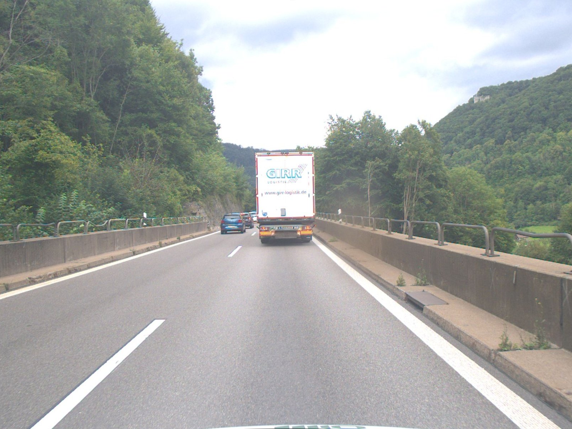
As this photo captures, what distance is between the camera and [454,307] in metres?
8.27

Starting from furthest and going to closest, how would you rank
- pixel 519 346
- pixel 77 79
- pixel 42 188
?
pixel 77 79 > pixel 42 188 > pixel 519 346

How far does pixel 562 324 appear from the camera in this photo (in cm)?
590

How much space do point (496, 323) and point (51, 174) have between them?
35.1 metres

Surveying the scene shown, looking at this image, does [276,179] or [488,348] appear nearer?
[488,348]

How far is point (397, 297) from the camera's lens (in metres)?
10.2

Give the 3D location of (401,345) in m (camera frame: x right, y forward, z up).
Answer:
(1.32, 6.60, -1.43)

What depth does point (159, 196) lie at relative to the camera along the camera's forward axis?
156 ft

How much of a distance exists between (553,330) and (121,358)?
4555 mm

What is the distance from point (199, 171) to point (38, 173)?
83.5 ft

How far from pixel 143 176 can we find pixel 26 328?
115 feet

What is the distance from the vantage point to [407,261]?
13.0m

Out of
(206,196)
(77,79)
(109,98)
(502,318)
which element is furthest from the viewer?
(206,196)

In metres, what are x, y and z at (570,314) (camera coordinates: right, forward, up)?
(2.83, 5.73, -0.95)

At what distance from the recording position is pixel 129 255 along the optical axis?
20.5 m

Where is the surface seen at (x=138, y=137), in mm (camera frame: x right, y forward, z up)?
(-13470, 52594, 6677)

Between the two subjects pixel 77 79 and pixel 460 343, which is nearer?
pixel 460 343

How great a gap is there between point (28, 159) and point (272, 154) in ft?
55.8

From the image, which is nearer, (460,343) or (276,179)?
(460,343)

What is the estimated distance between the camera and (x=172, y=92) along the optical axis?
53.9 m

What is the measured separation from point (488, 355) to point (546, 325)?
0.73 m

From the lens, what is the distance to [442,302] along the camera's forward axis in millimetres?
8755

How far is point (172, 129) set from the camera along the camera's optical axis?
5476 centimetres
